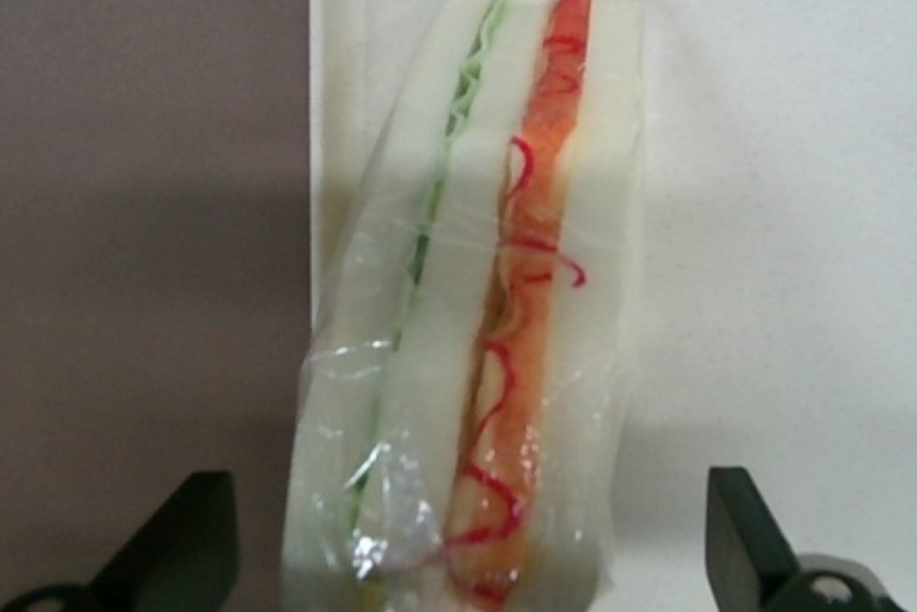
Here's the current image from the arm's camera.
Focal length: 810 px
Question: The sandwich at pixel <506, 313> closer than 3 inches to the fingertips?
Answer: yep

